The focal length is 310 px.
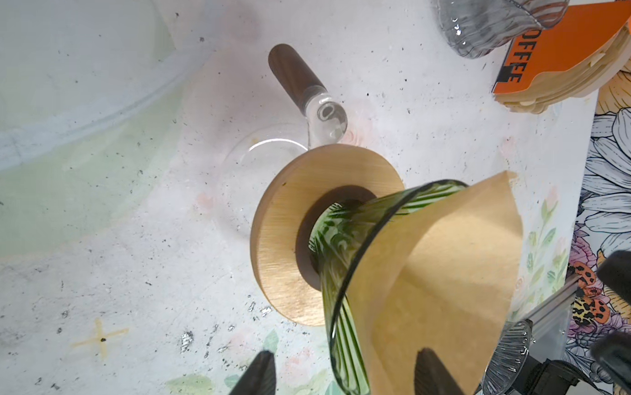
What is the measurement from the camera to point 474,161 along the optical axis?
1.317 ft

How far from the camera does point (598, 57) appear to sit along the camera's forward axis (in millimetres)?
332

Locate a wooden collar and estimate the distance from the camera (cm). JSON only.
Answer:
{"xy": [290, 224], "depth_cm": 15.8}

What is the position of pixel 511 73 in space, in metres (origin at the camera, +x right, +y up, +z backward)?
(0.253, 0.149, -0.371)

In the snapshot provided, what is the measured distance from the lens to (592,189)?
2.027ft

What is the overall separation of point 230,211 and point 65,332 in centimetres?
13.4

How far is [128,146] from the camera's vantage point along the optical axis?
0.228 meters

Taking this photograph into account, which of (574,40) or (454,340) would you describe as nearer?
(454,340)

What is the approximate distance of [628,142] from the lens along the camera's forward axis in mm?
549

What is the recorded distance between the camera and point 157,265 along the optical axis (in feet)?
0.833

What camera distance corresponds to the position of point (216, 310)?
0.934ft

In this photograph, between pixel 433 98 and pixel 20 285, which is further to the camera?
pixel 433 98

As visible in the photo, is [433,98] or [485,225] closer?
[485,225]

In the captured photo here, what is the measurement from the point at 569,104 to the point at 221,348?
0.619 metres

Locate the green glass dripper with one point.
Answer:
(347,272)

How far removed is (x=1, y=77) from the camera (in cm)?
19.4

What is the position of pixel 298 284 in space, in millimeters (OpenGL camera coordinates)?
(-8, -44, -168)

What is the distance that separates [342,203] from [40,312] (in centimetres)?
21.8
